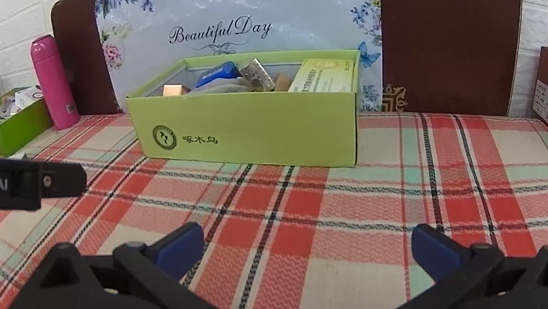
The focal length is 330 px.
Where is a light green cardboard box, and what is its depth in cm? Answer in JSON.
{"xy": [253, 134], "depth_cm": 34.4}
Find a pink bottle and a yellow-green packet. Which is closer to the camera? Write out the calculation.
Pink bottle: pixel (53, 81), depth ≈ 49.0 cm
Yellow-green packet: pixel (325, 73), depth ≈ 37.1 cm
Depths: 37.1 < 49.0
Closer to the camera: yellow-green packet
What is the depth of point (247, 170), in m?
0.359
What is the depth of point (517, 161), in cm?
32.5
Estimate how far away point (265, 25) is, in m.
0.439
